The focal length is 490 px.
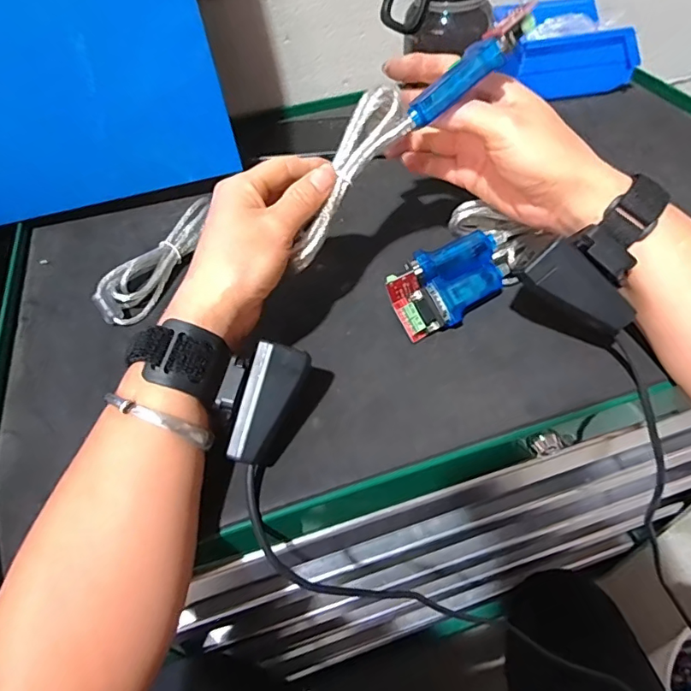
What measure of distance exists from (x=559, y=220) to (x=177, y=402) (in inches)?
10.19

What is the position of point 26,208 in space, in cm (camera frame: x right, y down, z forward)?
(-30.2, -13.0, 46.2)

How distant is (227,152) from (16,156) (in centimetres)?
19.1

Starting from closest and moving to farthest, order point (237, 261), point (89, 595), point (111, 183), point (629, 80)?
point (89, 595) → point (237, 261) → point (111, 183) → point (629, 80)

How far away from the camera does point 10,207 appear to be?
459 mm

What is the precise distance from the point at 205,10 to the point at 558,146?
0.41m

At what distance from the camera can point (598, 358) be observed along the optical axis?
33.7cm

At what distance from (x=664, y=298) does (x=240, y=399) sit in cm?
25.4

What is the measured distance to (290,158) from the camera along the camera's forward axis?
0.32 metres

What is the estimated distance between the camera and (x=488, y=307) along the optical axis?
36.8 cm

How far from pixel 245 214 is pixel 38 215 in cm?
30.3

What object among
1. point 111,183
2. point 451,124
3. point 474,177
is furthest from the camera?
point 111,183

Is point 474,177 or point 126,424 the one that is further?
point 474,177

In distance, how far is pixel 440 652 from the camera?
0.66m

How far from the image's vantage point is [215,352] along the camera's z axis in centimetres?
26.3

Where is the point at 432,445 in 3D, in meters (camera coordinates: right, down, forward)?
(0.053, 0.061, 0.306)

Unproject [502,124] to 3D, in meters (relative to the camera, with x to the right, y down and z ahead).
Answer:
(0.093, -0.131, 0.293)

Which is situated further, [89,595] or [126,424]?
[126,424]

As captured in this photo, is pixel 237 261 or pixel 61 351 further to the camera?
pixel 61 351

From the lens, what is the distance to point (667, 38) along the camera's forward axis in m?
0.71

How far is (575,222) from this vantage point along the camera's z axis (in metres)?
0.32

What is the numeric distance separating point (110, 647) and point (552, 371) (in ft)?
0.94

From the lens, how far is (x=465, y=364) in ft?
1.11
